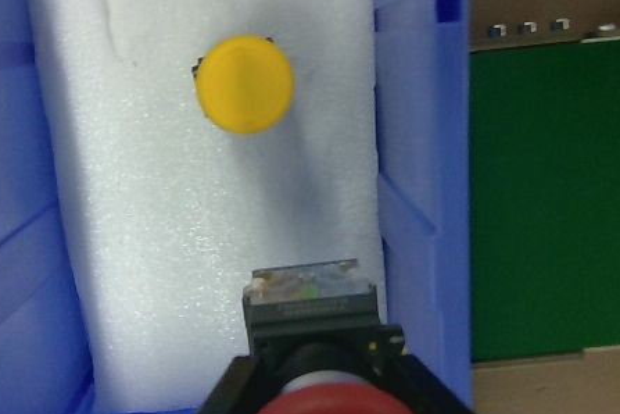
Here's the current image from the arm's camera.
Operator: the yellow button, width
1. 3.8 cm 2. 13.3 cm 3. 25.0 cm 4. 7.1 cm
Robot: 1.
